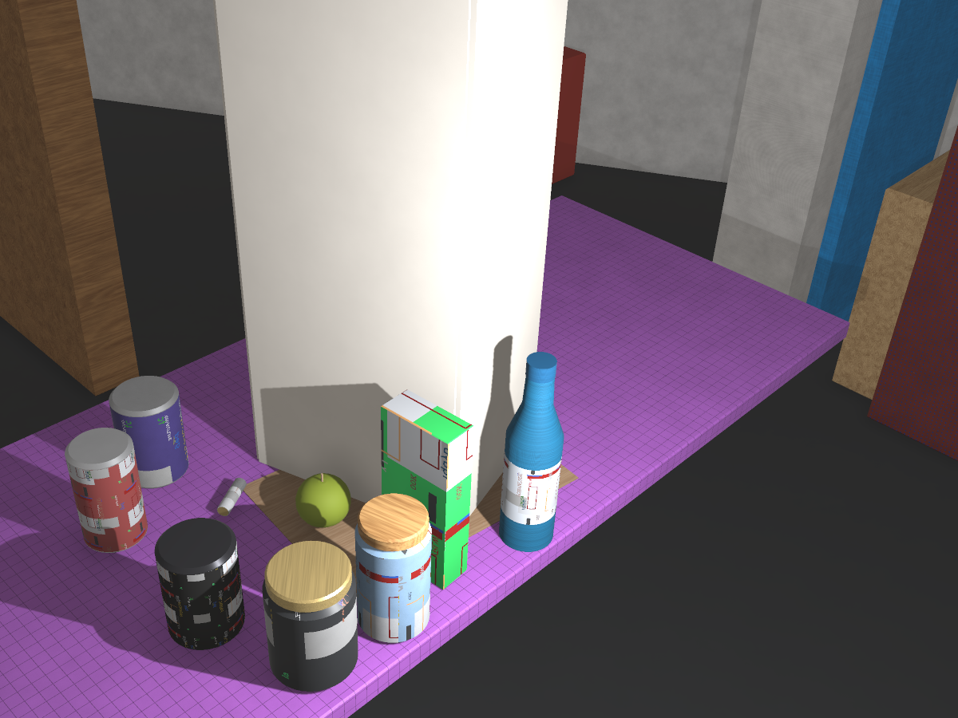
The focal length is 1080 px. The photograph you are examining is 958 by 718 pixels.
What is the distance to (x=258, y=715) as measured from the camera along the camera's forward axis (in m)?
0.979

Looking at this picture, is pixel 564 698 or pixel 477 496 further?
pixel 564 698

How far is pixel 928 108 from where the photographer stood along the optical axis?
8.471ft

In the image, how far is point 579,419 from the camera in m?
1.361

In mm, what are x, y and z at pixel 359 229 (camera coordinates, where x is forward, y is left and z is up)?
(1019, 113, 122)

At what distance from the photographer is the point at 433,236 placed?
983mm

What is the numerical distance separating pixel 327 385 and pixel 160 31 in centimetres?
296.4

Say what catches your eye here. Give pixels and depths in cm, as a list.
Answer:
- jar (393, 567): 98.8 cm

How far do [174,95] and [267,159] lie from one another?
303.6cm

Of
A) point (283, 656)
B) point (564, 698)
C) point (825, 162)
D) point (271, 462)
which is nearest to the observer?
point (283, 656)

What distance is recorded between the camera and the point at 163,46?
3.741 metres

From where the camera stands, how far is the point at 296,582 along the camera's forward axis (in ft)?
3.118

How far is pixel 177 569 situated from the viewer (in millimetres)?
975

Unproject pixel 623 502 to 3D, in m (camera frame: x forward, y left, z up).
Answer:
(1.265, -0.170, -0.169)

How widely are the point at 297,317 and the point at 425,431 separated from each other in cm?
20.3

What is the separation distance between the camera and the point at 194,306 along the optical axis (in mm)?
2792

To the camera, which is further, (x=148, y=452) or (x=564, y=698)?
(x=564, y=698)

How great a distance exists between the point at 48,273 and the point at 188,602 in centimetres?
158.4
